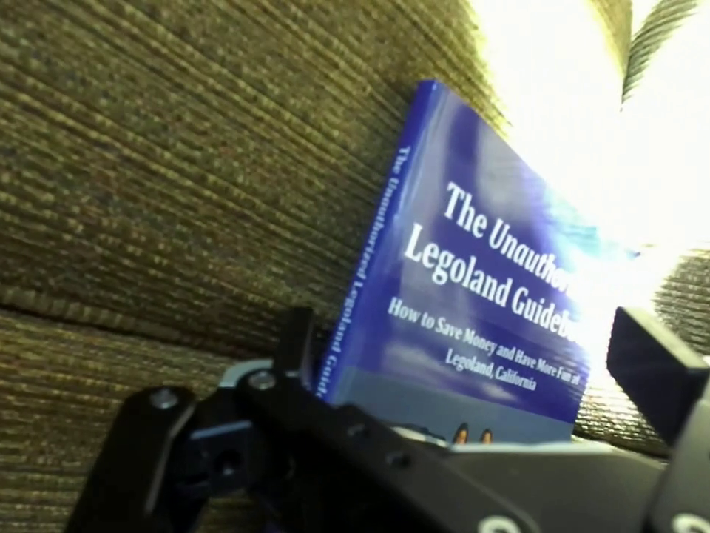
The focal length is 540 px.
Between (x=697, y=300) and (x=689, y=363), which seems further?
(x=697, y=300)

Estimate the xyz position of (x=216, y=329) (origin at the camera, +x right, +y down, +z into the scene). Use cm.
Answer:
(-3.7, 1.7, 14.6)

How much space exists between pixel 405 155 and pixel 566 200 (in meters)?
0.083

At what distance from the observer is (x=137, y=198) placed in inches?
4.93

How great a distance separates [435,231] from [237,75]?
0.233 ft

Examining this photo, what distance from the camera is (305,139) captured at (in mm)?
147

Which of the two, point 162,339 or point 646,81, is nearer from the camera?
point 162,339

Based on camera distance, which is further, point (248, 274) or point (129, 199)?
point (248, 274)

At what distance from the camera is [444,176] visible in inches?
6.44

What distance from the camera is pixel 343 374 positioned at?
0.485 feet

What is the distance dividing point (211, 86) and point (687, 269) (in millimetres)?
200

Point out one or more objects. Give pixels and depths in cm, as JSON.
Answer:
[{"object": "blue book", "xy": [472, 281], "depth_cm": 17.8}]

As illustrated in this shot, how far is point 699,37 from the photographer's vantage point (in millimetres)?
230

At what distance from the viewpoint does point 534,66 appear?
0.199 m

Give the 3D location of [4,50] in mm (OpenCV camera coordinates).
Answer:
(-68, -42, 106)

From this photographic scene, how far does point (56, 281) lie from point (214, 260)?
0.035 meters

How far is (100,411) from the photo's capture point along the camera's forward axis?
0.129m

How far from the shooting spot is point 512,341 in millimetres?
197
